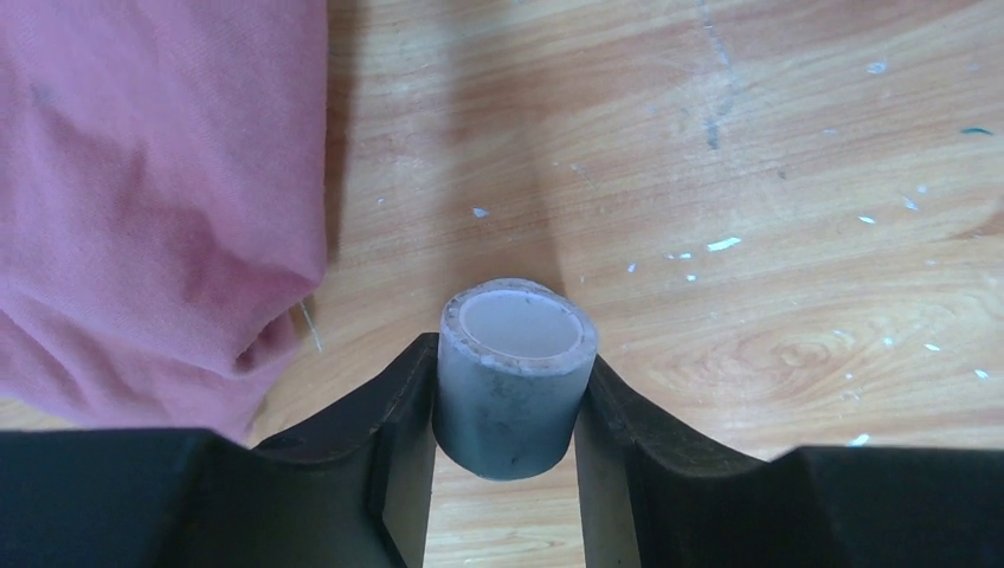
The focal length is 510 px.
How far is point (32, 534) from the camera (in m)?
0.03
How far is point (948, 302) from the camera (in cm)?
15.0
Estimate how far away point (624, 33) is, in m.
0.12
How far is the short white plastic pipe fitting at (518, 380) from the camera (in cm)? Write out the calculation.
Real size ≈ 3.3 cm
Edge pixels: (437, 371), (585, 388)
Size in the image = sqrt((585 - 437)^2 + (388 - 371)^2) = 149 px
Distance = focal length * real size / size in the image = 510 * 3.3 / 149 = 11.3 cm
